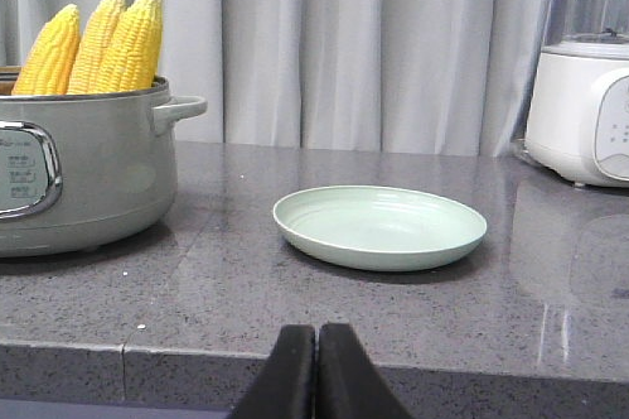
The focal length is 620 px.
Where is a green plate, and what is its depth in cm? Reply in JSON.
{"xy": [380, 226], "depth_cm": 61.3}
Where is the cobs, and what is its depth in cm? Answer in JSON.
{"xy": [105, 42], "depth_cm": 60.4}
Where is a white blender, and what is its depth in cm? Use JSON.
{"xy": [627, 63], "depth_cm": 75.0}
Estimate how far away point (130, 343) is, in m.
0.39
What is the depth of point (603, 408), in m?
0.38
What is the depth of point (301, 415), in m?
0.08
